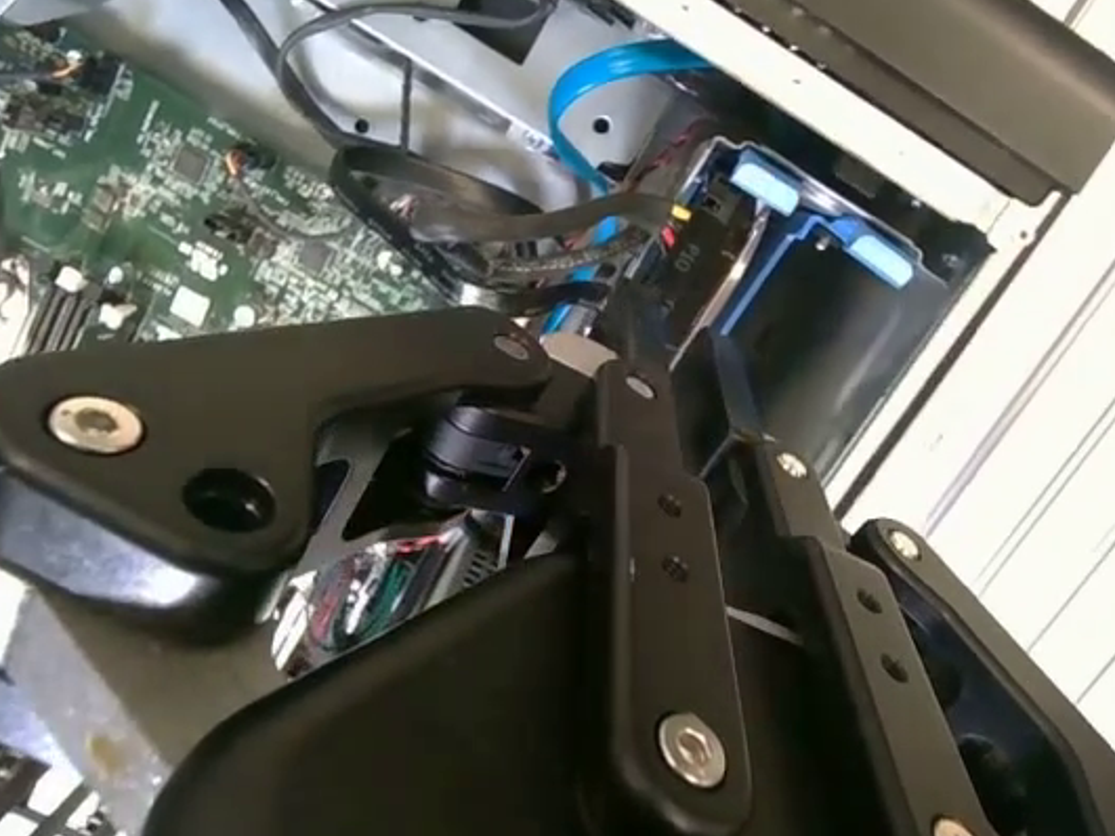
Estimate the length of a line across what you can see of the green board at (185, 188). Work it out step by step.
True size ≈ 8.4 cm
Opposite edges: (121, 293), (226, 123)
Apparent size = √((226 − 121)² + (293 − 123)²) = 200 px
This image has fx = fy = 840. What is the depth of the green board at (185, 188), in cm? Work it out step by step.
Depth = focal length × true size ÷ apparent size = 840 × 8.4 ÷ 200 = 35.3 cm
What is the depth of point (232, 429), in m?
0.075
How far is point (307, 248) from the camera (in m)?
0.342
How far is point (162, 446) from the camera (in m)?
0.070
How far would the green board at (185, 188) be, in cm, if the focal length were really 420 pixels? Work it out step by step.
Depth = focal length × true size ÷ apparent size = 420 × 8.4 ÷ 200 = 17.6 cm
